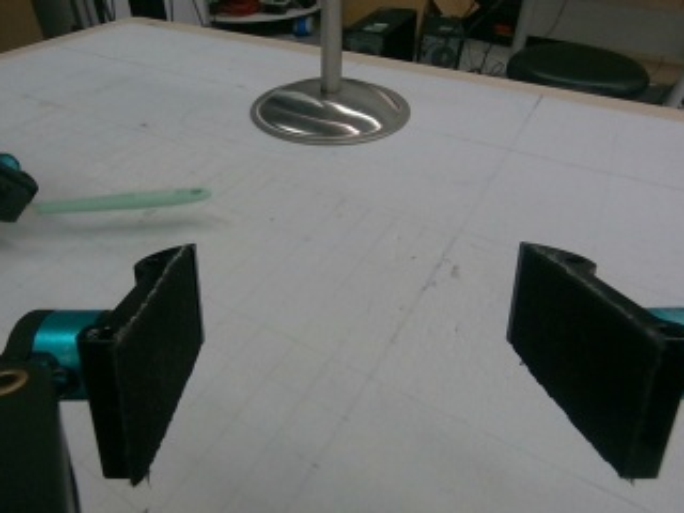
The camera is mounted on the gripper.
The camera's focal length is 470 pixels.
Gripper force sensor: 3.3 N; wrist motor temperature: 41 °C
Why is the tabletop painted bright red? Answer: It isn't red; it's white.
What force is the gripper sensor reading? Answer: The gripper force sensor reads 3.3 N.
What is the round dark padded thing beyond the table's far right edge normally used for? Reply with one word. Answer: Sitting
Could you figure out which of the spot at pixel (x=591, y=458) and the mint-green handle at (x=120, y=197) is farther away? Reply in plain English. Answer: Comparing how far the spot at pixel (x=591, y=458) and the mint-green handle at (x=120, y=197) are from the camera, the farther is the mint-green handle at (x=120, y=197).
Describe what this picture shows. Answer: Two black gripper fingers reach over a marked white table with a shiny round metal base and pole on it, a pale green stick-like object to the left, and a cluttered room behind.
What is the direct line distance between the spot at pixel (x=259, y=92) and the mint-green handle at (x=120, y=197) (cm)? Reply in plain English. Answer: The straight-line distance between the spot at pixel (x=259, y=92) and the mint-green handle at (x=120, y=197) is 23 cm.
